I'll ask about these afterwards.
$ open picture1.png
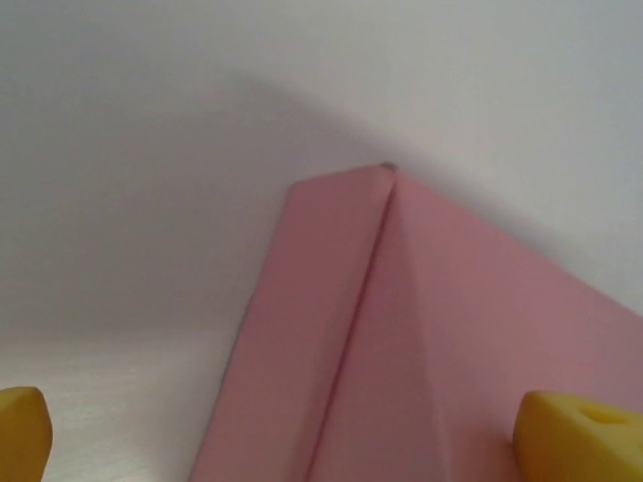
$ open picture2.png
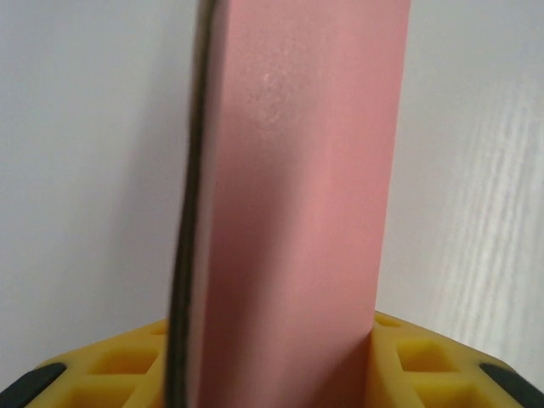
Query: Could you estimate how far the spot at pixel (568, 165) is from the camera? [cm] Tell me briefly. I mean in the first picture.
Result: The camera is 24.9 centimeters from the spot at pixel (568, 165).
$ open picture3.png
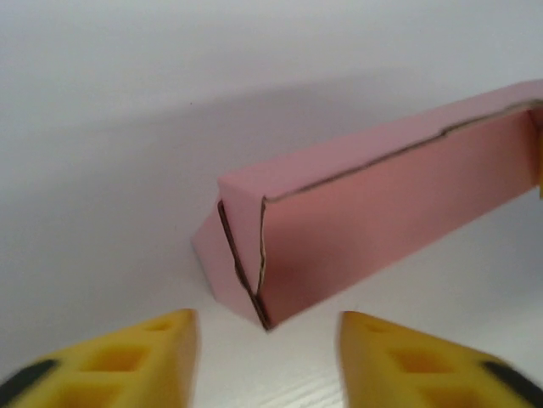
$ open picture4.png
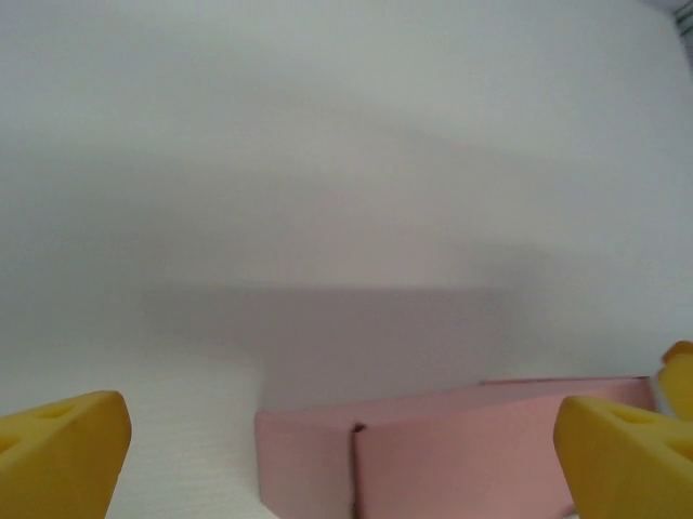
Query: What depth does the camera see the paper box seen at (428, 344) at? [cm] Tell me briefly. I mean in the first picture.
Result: Around 9.9 centimeters.
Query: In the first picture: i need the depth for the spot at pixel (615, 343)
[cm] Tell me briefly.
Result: 16.7 centimeters, roughly.
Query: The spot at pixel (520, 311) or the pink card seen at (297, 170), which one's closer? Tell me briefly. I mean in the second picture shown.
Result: The pink card seen at (297, 170) is closer.
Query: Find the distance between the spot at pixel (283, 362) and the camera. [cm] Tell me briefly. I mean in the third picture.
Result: Roughly 18.3 centimeters.
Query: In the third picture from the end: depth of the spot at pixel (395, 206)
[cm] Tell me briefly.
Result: Around 19.1 centimeters.
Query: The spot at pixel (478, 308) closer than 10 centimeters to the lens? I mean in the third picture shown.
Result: No
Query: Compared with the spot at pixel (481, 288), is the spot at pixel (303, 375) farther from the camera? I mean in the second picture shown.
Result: No
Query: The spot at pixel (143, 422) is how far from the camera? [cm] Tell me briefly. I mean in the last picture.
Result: About 18.0 centimeters from the camera.
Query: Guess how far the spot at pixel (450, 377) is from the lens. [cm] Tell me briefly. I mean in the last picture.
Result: About 26.1 centimeters from the camera.
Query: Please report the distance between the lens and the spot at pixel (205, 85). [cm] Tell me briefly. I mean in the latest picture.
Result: I'd say 23.7 centimeters.
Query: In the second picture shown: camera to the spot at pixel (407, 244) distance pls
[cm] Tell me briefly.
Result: Roughly 18.7 centimeters from the viewpoint.
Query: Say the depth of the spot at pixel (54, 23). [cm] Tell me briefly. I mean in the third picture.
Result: About 19.7 centimeters from the camera.
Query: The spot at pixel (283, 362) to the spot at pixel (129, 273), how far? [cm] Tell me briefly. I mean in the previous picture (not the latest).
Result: Approximately 9.7 centimeters.
